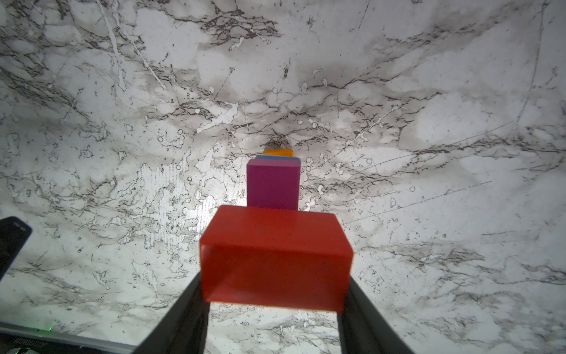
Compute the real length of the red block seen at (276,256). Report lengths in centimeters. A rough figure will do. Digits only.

6

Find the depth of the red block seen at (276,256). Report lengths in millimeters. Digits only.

74

